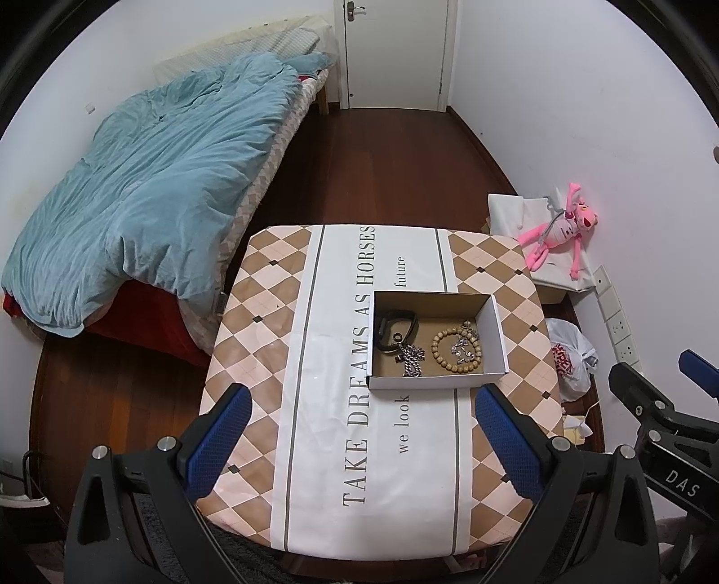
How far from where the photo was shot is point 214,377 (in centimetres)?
37.9

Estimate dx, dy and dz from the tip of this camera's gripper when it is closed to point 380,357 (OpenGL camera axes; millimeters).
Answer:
(28, -41, -266)

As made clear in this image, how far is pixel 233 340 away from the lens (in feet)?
1.355

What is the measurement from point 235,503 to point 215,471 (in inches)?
12.93

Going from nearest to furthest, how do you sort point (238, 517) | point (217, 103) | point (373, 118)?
point (238, 517)
point (217, 103)
point (373, 118)

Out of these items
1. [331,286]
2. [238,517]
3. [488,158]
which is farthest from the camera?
[488,158]

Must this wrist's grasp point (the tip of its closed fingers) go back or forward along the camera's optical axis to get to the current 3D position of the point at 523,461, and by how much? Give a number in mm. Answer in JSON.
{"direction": "back", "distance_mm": 63}

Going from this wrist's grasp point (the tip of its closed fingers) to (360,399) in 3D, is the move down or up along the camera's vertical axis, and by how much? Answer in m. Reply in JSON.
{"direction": "down", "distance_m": 0.095}

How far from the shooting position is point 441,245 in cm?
51.0

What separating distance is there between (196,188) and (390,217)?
91.0 centimetres

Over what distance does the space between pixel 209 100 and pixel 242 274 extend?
1248 millimetres

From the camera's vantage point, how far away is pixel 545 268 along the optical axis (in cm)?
79.2

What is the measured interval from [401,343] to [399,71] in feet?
7.642

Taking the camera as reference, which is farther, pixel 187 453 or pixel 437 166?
pixel 437 166

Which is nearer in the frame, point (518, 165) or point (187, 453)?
point (187, 453)

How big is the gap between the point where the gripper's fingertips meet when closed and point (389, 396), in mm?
258

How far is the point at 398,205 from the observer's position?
123.8cm

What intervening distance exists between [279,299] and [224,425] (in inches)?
15.09

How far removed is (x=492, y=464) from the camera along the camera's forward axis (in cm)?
30.9

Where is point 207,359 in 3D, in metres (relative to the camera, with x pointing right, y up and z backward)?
(-0.384, -0.135, -0.602)

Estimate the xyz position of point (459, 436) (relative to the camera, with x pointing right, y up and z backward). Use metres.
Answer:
(0.136, -0.181, -0.335)

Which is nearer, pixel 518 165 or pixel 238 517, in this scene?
pixel 238 517

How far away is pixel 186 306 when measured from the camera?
470 millimetres

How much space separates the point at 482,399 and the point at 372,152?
1719 millimetres

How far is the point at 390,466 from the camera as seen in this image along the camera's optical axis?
12.51 inches

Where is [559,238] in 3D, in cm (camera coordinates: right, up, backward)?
(69.6, 23.7, -76.9)

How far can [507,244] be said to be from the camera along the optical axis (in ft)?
1.688
